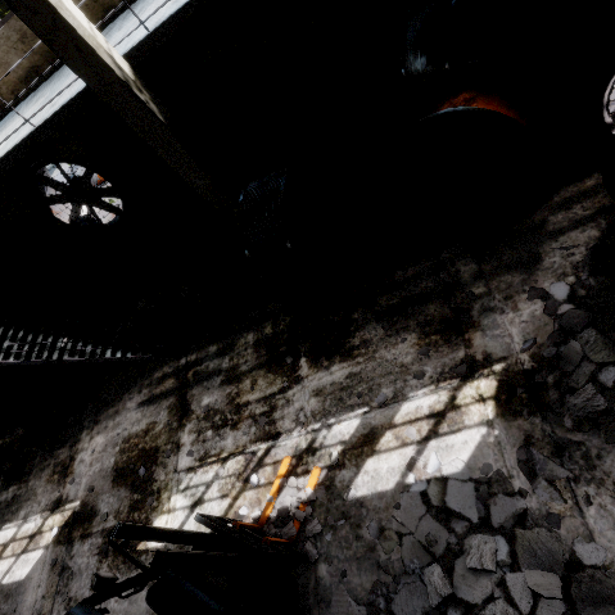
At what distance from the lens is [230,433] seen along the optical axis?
7.20 m

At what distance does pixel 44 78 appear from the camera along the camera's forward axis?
9.24 metres

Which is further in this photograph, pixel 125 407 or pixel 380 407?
pixel 125 407

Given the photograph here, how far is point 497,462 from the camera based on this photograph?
182 inches

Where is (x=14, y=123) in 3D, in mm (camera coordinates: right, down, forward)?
(-5447, -3360, 8689)

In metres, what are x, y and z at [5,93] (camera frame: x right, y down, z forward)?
(-6.03, -4.23, 9.42)

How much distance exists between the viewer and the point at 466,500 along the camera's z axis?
15.0 feet

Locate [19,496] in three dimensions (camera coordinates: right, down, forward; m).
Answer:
(-6.57, 4.43, 9.68)

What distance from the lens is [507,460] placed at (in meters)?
4.57

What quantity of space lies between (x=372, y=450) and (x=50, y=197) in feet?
34.4

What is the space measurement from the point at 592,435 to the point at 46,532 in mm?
10069

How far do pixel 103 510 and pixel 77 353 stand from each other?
3289mm

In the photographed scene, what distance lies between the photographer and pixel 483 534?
4.25 metres

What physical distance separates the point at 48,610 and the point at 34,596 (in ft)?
2.02

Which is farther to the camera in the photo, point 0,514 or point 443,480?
point 0,514

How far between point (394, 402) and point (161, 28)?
6.21 m

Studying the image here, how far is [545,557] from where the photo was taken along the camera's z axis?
3881mm

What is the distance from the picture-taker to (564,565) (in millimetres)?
3761

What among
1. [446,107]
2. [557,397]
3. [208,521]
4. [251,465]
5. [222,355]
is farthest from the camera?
[222,355]

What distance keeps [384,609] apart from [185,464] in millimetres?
4332

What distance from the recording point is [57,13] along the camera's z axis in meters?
5.73

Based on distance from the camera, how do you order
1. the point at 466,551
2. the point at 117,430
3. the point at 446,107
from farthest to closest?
the point at 117,430, the point at 446,107, the point at 466,551

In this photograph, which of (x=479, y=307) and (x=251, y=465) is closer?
(x=479, y=307)
